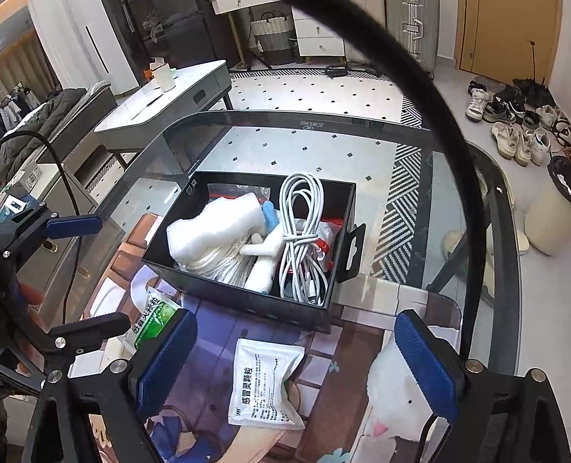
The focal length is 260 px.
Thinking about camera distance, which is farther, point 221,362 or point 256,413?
point 221,362

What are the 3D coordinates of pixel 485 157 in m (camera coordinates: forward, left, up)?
(0.319, -0.325, 0.126)

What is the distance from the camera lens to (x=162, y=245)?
0.783 ft

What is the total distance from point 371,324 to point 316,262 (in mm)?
77

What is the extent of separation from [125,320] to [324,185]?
195mm

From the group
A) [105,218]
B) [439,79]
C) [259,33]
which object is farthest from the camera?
[259,33]

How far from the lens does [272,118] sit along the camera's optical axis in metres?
0.473

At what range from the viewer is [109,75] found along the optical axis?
90.48 inches

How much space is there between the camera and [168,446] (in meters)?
0.171

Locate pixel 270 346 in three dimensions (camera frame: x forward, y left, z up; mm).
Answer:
(211, 14, -100)

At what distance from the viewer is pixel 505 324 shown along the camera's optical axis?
18.4 centimetres

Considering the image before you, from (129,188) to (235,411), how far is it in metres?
0.470

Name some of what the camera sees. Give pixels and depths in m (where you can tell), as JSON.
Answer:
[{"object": "green sachet", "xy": [153, 318], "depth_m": 0.245}, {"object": "black box", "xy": [242, 297], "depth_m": 0.196}, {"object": "mat", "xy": [339, 448], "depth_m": 0.156}, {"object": "black cable", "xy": [432, 90]}, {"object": "glass table", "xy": [453, 246]}, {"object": "bin", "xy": [559, 212]}]

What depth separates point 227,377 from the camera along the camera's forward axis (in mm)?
211

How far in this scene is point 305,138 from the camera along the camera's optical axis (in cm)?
110.6

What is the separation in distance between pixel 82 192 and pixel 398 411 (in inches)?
36.09

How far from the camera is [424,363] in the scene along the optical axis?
0.074 metres

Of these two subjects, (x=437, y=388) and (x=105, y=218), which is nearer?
(x=437, y=388)
